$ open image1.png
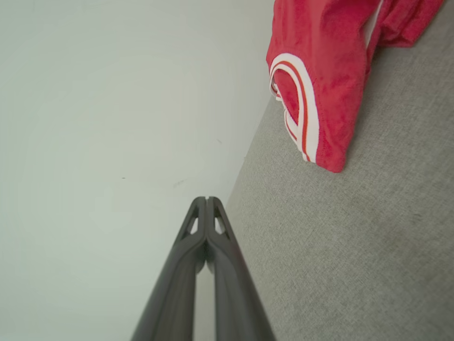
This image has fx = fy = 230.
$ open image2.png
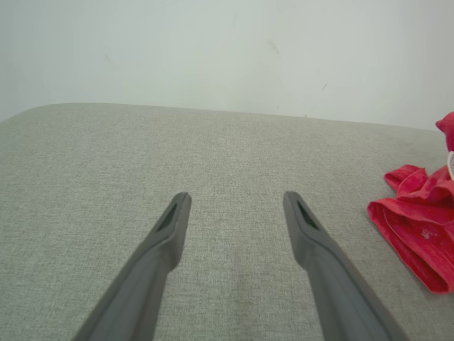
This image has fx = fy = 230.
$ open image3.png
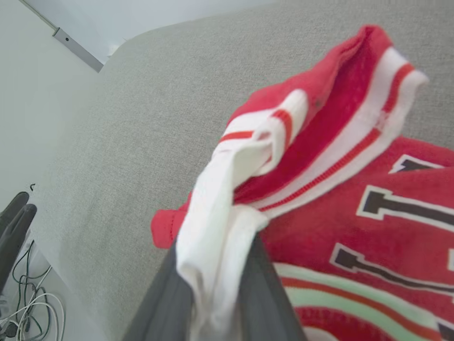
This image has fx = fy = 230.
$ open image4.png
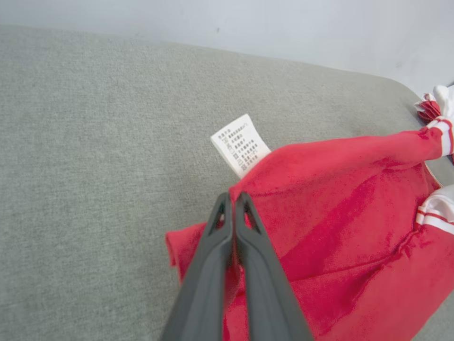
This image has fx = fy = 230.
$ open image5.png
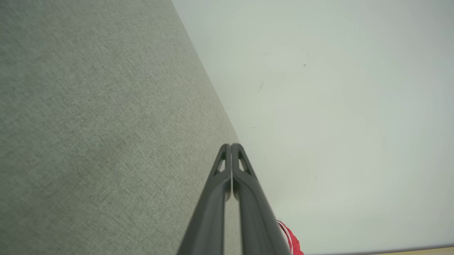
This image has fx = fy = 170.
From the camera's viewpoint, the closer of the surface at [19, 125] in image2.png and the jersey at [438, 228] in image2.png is the jersey at [438, 228] in image2.png.
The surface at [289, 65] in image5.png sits forty-six centimetres from the camera.
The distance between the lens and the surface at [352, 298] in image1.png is sixteen centimetres.
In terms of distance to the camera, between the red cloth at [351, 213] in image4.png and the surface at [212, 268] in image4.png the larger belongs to the red cloth at [351, 213] in image4.png.
